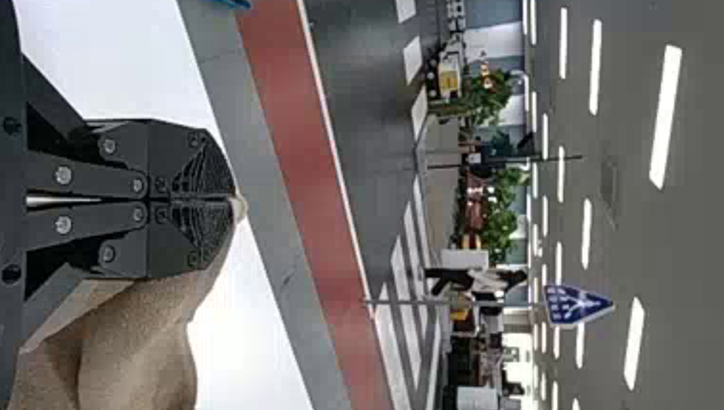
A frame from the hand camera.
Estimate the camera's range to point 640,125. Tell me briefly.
Looking through the camera, point 640,125 is about 415.3 centimetres away.
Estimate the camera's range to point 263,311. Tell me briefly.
Looking through the camera, point 263,311 is about 66.0 centimetres away.
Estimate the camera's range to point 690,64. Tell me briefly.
Looking through the camera, point 690,64 is about 306.5 centimetres away.
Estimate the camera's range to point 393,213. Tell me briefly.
Looking through the camera, point 393,213 is about 510.6 centimetres away.
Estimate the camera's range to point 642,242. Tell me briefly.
Looking through the camera, point 642,242 is about 431.0 centimetres away.
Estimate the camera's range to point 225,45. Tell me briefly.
Looking through the camera, point 225,45 is about 199.1 centimetres away.
